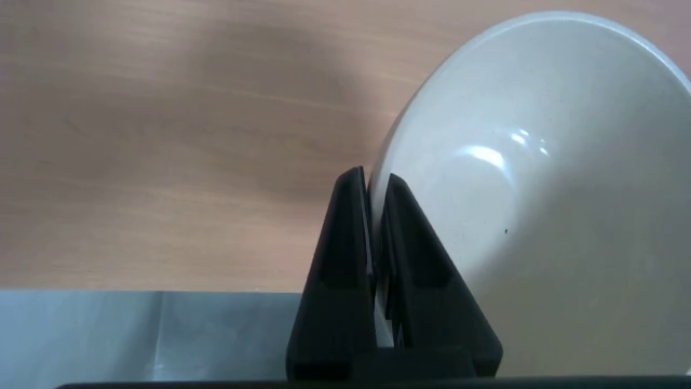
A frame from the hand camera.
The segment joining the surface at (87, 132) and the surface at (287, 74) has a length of 15.1 cm.
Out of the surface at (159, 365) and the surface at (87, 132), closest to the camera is the surface at (87, 132).
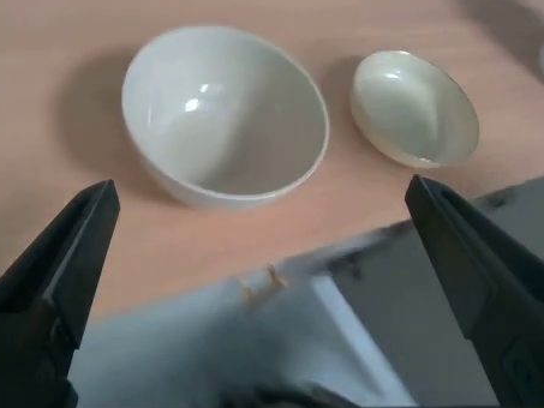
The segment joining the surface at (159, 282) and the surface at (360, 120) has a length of 24.2 cm.
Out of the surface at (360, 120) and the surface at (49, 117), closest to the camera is the surface at (49, 117).
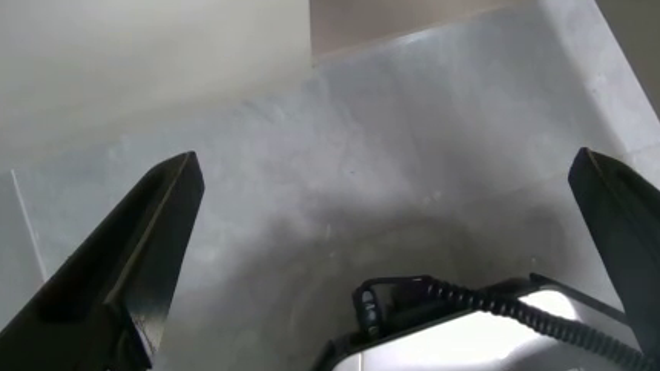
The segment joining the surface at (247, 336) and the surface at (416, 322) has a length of 31.7 cm.
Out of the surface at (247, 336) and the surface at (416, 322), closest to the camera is the surface at (416, 322).
